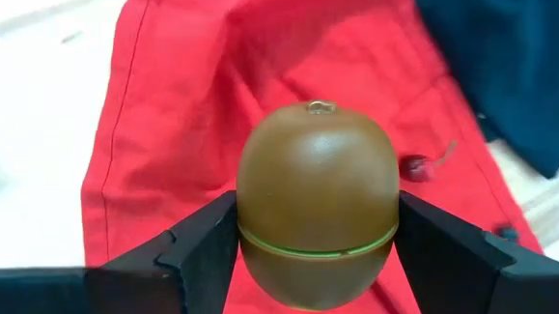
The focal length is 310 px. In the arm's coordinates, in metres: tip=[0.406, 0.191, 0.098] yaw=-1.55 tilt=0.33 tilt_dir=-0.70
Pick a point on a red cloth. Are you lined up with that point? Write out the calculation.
Red cloth: pixel (237, 44)
Spot straight below the gripper: (321, 207)
Offset right in the picture ~ -0.022 m
Offset up in the picture ~ 0.074 m
Picture right, in the arm's axes = (cos(yaw), sin(yaw)) = (cos(-1.55), sin(-1.55)) = (0.021, -1.000)
Picture up, in the arm's axes = (-sin(yaw), cos(yaw)) = (1.000, 0.021)
Move = offset right * picture right + offset up * picture up = -0.022 * (0.021, -1.000) + 0.074 * (1.000, 0.021) = (0.074, 0.024) m
Goal = tip + move = (0.406, 0.191) + (0.074, 0.024) = (0.480, 0.215) m
Length of the move = sqrt(0.074**2 + 0.024**2) = 0.078 m
Lined up (within 0.02 m)? 0.078 >= 0.02, so no
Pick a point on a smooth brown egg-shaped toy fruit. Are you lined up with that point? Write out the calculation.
Smooth brown egg-shaped toy fruit: pixel (317, 177)
Spot straight below the gripper: (321, 207)
Offset right in the picture ~ -0.010 m
Offset up in the picture ~ 0.015 m
Picture right, in the arm's axes = (cos(yaw), sin(yaw)) = (cos(-1.55), sin(-1.55)) = (0.021, -1.000)
Picture up, in the arm's axes = (-sin(yaw), cos(yaw)) = (1.000, 0.021)
Move = offset right * picture right + offset up * picture up = -0.010 * (0.021, -1.000) + 0.015 * (1.000, 0.021) = (0.015, 0.010) m
Goal = tip + move = (0.406, 0.191) + (0.015, 0.010) = (0.421, 0.201) m
Length of the move = sqrt(0.015**2 + 0.010**2) = 0.018 m
Lined up (within 0.02 m)? 0.018 < 0.02, so yes
